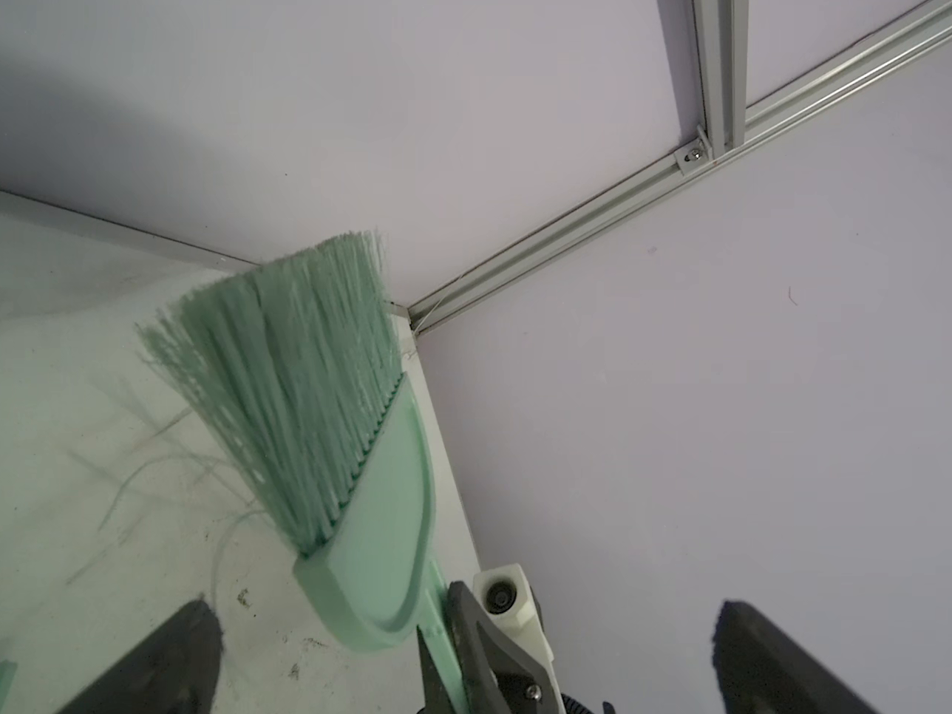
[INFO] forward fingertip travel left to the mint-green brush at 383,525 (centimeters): 5.4
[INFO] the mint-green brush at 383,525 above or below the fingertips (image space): above
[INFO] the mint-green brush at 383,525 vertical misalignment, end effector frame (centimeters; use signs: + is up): -2.7
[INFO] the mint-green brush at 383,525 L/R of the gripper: left
